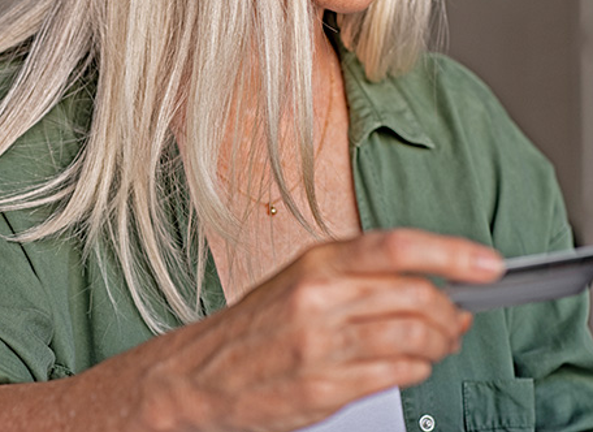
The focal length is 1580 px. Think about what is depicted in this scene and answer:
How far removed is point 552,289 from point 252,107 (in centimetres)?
67

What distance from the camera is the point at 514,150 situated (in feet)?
5.47

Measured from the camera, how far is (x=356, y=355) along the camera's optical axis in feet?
2.74

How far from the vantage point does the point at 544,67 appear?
6568 mm

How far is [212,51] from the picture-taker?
53.8 inches

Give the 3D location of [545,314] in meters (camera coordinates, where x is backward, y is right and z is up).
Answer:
(-1.59, 0.24, -0.10)

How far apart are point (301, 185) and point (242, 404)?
0.69 m

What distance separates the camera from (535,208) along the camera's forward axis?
5.38ft

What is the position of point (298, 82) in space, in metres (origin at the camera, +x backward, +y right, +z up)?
(-1.38, 0.00, 0.12)

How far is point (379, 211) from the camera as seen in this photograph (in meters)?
1.55

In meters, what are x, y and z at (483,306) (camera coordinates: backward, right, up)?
(-0.82, 0.10, -0.05)

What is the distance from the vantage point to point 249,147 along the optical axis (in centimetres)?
148

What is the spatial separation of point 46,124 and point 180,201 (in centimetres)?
14

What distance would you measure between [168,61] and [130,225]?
0.15 m

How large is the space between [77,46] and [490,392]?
1.66ft

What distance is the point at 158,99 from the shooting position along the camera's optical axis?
137cm

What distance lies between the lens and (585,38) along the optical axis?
540cm
